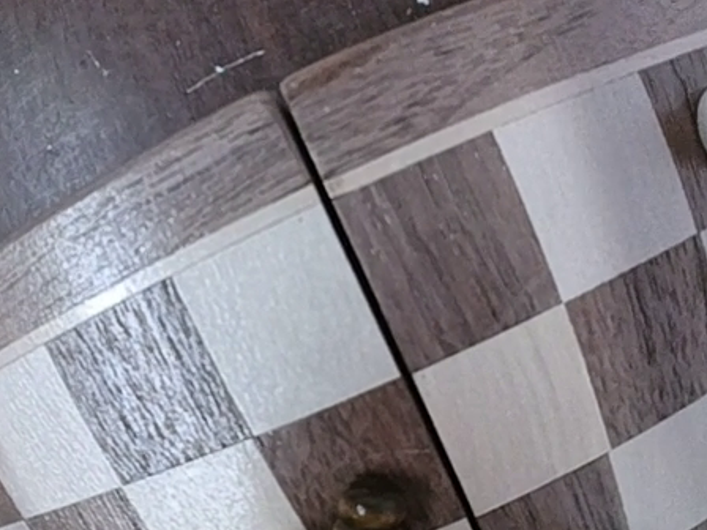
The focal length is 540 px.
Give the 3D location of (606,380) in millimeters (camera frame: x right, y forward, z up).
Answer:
(45, 85, -20)

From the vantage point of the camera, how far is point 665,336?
8.5 centimetres

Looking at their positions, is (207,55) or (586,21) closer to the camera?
(586,21)

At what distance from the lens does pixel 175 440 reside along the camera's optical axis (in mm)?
88

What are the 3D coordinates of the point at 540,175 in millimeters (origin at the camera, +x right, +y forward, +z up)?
(30, 82, 14)

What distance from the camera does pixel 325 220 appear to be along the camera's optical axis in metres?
0.083

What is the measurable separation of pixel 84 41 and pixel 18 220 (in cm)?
4.4

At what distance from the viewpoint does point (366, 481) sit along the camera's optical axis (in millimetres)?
85

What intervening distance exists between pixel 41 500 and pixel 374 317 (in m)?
0.079

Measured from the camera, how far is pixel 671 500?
0.290 feet

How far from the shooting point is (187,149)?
82 millimetres

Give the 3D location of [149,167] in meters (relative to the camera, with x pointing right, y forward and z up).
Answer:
(-0.033, 0.082, 0.016)

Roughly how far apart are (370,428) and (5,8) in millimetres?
129

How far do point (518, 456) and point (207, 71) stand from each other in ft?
0.319

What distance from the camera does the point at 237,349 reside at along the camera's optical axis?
0.086 metres

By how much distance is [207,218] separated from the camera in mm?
83

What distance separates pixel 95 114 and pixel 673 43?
118 millimetres

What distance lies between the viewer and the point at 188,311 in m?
0.085

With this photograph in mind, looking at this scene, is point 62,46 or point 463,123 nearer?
point 463,123

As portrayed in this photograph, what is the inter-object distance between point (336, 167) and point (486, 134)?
24 millimetres
